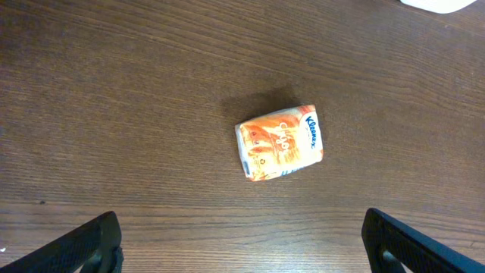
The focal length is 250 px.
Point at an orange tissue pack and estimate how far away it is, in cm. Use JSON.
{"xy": [280, 145], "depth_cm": 21.5}
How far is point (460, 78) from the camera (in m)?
0.312
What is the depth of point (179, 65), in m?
0.219
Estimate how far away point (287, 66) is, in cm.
24.7
